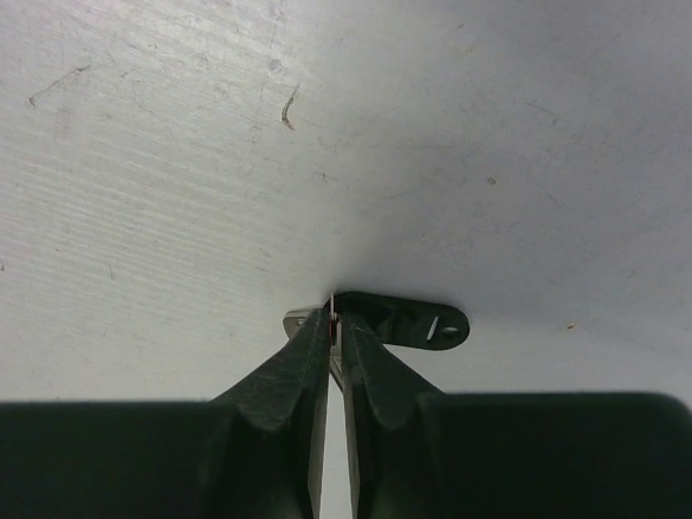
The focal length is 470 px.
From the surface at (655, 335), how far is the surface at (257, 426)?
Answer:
15.8 cm
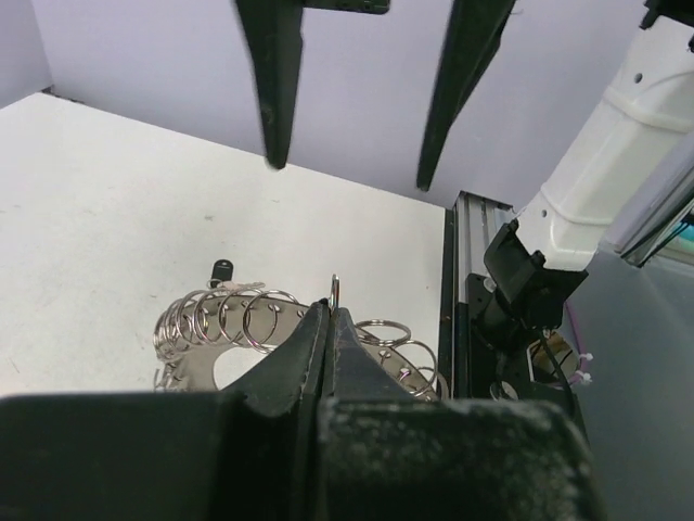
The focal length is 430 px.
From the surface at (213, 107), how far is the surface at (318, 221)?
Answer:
29.4 cm
